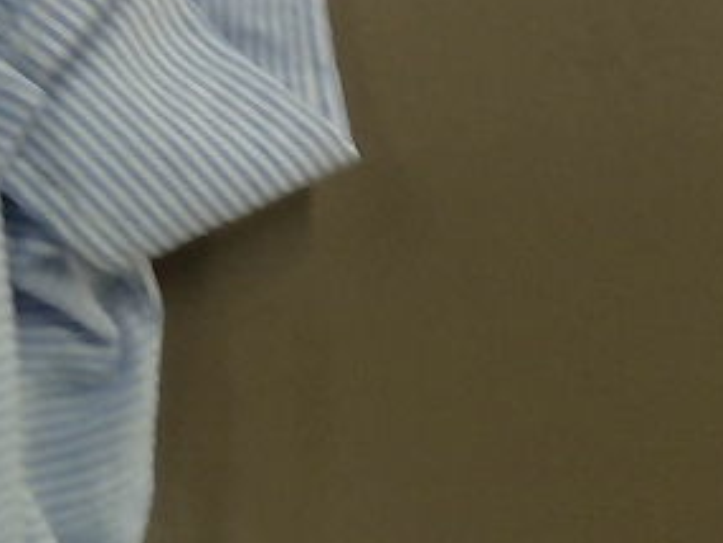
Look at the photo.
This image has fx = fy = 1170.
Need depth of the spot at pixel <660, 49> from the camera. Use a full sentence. From the lens, the spot at pixel <660, 49> is about 22.4 cm away.
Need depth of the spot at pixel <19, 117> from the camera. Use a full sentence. From the lens, the spot at pixel <19, 117> is about 17.4 cm away.
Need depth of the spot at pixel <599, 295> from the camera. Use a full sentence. From the lens, the spot at pixel <599, 295> is about 22.3 cm away.
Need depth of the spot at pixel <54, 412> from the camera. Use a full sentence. From the lens, the spot at pixel <54, 412> is about 18.9 cm away.
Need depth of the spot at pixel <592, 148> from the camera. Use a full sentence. From the lens, the spot at pixel <592, 148> is about 22.0 cm away.
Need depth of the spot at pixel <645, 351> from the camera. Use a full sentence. From the lens, the spot at pixel <645, 351> is about 22.7 cm away.
